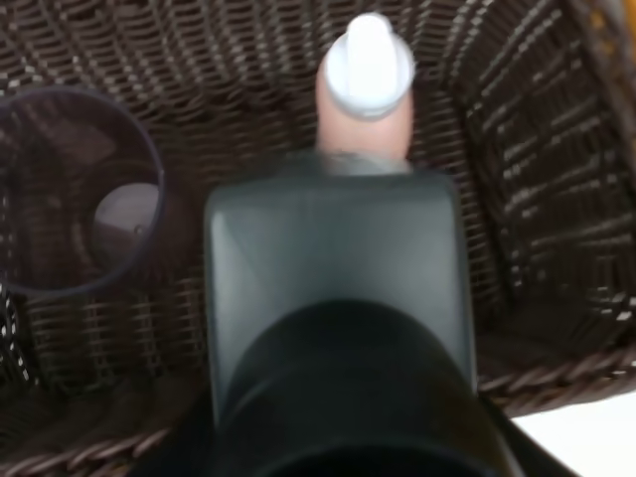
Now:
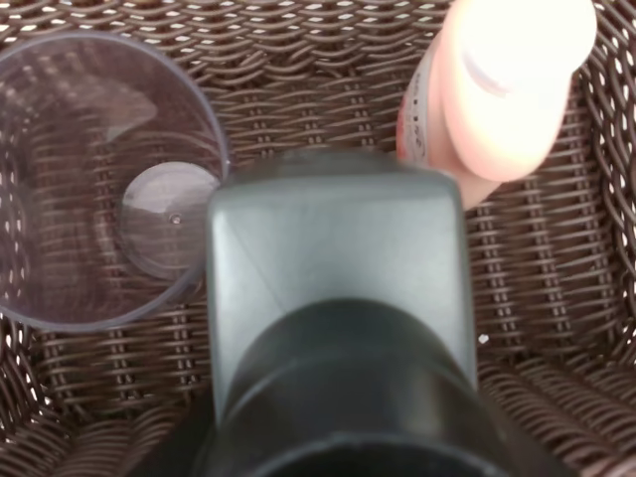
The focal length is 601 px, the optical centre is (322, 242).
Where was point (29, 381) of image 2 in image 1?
[21, 363]
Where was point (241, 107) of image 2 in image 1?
[190, 139]
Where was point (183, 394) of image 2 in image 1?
[150, 371]
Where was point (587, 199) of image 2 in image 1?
[472, 200]
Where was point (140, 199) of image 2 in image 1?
[109, 215]
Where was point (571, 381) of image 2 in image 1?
hidden
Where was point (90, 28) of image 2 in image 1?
[63, 83]
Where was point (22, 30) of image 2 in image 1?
[9, 86]
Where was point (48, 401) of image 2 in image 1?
[37, 381]
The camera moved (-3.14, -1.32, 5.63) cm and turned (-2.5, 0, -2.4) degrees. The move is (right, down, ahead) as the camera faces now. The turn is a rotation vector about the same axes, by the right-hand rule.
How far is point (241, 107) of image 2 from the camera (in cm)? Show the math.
In image 1: (190, 139)
Lens distortion: small
Corrected for the turn = (190, 139) rotated by (2.5, 0, 2.4) degrees = (194, 106)
Disparity in x = 194 − 241 = -47 px
Pixels from centre = 194 − 322 = -128 px
Depth = (focal length × move right − pixels from centre × move ahead) ÷ disparity = (601 × (-3.14) − (-128) × 5.63) ÷ (-47) = (-1887.14 − (-720.64)) ÷ (-47) = -1166.5 ÷ (-47) = 24.8 cm
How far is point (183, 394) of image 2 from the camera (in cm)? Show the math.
In image 1: (150, 371)
Lens distortion: small
Corrected for the turn = (150, 371) rotated by (2.5, 0, 2.4) degrees = (147, 337)
Disparity in y = 337 − 394 = -57 px
Pixels from centre = 337 − 242 = 95 px
Depth = (focal length × move down − pixels from centre × move ahead) ÷ disparity = (601 × (-1.32) − 95 × 5.63) ÷ (-57) = (-793.32 − 534.85) ÷ (-57) = -1328.17 ÷ (-57) = 23.3 cm
